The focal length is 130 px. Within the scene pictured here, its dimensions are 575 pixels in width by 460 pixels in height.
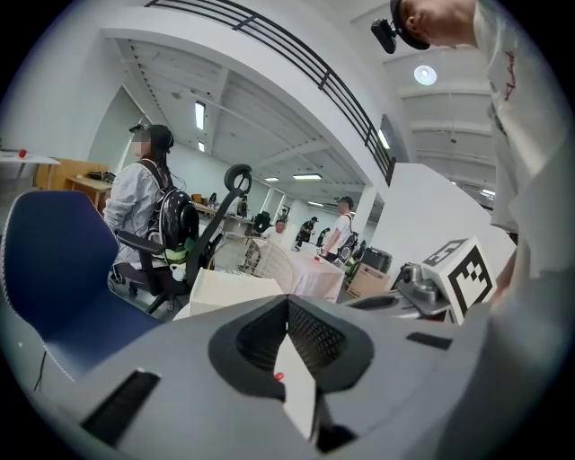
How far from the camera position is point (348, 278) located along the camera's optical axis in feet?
9.721

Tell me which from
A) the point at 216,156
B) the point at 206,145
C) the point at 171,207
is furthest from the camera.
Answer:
the point at 216,156

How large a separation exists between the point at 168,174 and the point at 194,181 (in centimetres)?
521.0

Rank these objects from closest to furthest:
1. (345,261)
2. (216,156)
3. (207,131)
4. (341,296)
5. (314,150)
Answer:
(345,261) < (341,296) < (314,150) < (207,131) < (216,156)

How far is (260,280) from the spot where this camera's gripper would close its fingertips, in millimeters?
345

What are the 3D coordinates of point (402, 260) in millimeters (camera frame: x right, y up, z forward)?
(2755, -733, 2599)

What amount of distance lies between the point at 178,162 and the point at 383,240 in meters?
7.269

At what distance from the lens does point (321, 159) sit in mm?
3098

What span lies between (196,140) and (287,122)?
4.021m

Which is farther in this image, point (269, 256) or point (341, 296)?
point (341, 296)

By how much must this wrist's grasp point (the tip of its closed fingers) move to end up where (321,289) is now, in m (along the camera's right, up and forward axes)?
(0.307, -0.493, 1.052)

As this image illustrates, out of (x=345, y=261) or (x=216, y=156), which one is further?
(x=216, y=156)

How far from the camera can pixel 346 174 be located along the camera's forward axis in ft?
10.949

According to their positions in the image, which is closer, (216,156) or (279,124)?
(279,124)

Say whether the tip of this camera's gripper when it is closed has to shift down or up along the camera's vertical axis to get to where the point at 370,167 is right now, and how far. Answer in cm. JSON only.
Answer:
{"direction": "up", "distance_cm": 135.8}

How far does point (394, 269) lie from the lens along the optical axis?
2670mm

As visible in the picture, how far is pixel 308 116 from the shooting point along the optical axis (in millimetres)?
1498

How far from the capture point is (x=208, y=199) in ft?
16.709

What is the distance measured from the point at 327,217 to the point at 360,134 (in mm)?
3982

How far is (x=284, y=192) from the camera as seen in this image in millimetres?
5933

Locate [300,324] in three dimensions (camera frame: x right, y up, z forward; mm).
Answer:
(9, -64, 80)

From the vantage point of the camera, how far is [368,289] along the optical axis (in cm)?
223.7

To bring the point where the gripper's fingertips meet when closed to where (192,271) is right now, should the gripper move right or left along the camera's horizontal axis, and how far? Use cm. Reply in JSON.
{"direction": "left", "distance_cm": 48.7}

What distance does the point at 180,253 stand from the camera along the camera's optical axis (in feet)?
1.986

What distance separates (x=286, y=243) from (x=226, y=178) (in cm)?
91.7

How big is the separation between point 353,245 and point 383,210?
2.431 m

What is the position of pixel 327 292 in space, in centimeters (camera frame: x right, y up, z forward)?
(40.6, -62.3, 125.3)
